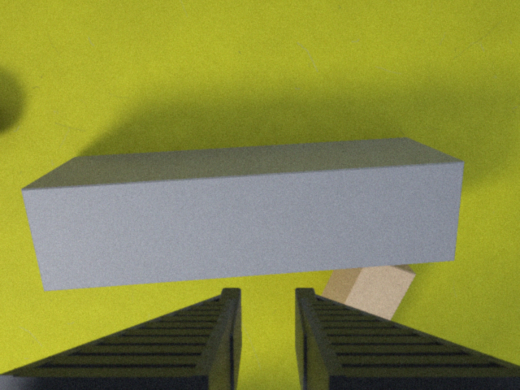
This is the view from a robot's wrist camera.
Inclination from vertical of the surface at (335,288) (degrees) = 0
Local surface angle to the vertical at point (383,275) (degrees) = 90
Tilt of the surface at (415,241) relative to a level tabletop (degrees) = 0
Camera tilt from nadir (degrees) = 18
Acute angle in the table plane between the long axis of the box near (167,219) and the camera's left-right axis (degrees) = 3
